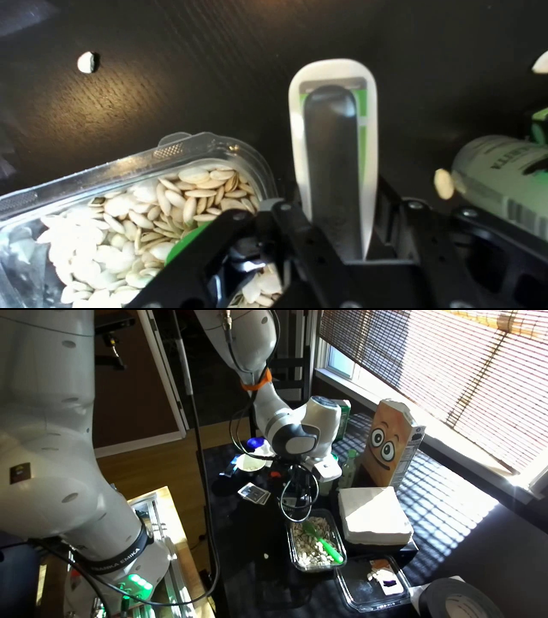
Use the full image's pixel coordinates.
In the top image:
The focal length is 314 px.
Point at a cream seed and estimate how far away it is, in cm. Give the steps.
Pixel: (443, 184)
Edge pixels: (439, 168), (448, 199)
Span in pixels = √((448 − 439)² + (199 − 168)²) = 32 px
Real span ≈ 2.3 cm
Depth = focal length × real span / span in pixels = 314 × 2.3 / 32 = 22.6 cm
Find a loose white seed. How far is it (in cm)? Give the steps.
Pixel: (87, 63)
Edge pixels: (86, 52), (86, 73)
Span in pixels = 73 − 52 = 21 px
Real span ≈ 1.4 cm
Depth = focal length × real span / span in pixels = 314 × 1.4 / 21 = 20.9 cm
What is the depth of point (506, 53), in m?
0.196
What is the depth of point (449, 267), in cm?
8.4
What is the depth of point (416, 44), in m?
0.199
